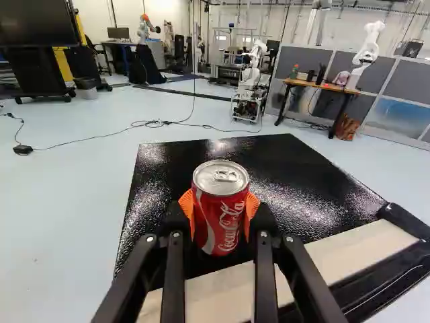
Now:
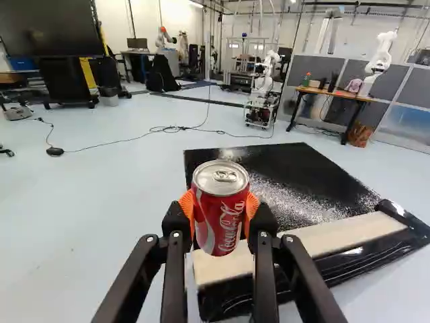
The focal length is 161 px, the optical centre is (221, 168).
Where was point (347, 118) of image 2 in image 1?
[334, 112]
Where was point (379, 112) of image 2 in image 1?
[366, 105]
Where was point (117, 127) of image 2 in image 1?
[95, 122]
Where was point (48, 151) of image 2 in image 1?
[15, 149]
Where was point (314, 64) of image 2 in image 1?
[301, 56]
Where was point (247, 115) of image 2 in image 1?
[235, 109]
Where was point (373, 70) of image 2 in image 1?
[361, 61]
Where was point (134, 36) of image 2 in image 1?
[114, 25]
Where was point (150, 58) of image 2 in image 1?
[133, 49]
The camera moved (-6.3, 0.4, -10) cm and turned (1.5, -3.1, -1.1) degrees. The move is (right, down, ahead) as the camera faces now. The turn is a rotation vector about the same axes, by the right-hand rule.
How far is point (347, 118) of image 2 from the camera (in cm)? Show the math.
Match in image 1: (334, 112)
Lens distortion: small
With the camera's turn undone = (334, 112) rotated by (-1.5, 3.1, 1.1) degrees = (348, 117)
Shift in x = 348 - 347 = 1 px, too small to triangulate
Depth by eye ≈ 288.1 cm
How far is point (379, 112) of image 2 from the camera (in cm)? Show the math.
Match in image 1: (366, 105)
Lens distortion: small
With the camera's turn undone = (366, 105) rotated by (-1.5, 3.1, 1.1) degrees = (382, 110)
Shift in x = 382 - 379 = 3 px, too small to triangulate
Depth by eye ≈ 266.5 cm
